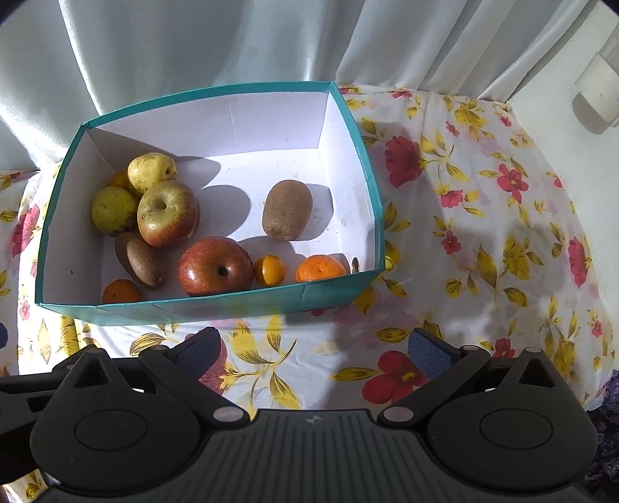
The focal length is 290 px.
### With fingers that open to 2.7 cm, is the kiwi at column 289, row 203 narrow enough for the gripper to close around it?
No.

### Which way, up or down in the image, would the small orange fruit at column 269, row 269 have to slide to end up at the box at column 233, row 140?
Up.

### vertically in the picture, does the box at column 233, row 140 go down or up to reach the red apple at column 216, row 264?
Down.

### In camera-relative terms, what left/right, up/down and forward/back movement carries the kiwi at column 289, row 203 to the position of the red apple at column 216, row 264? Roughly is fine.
Left 6 cm / down 6 cm / back 4 cm.

